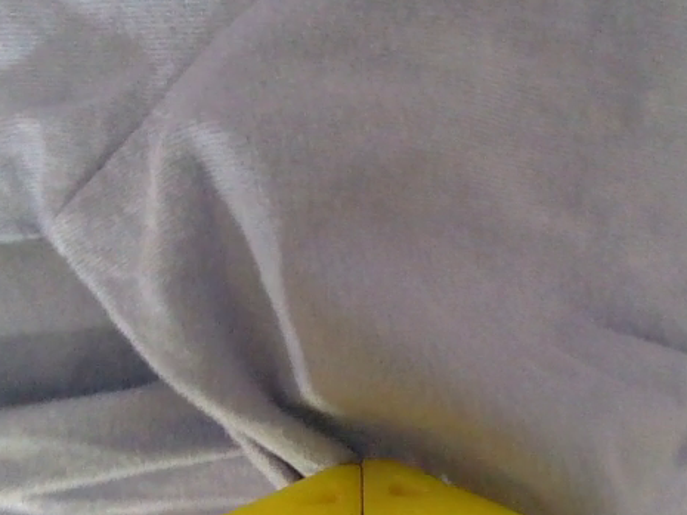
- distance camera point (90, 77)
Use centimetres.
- about 9.1 centimetres
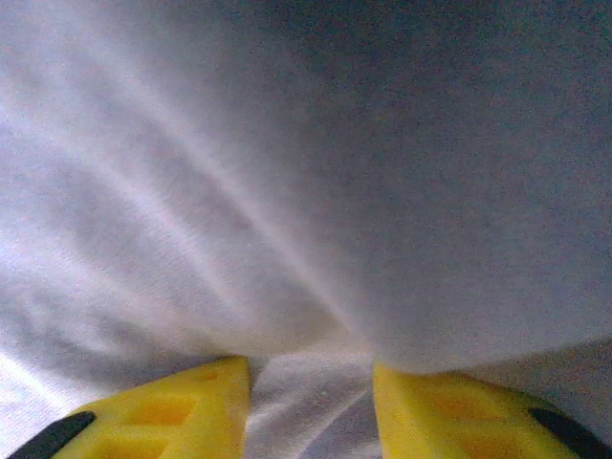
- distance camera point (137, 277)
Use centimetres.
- about 7.2 centimetres
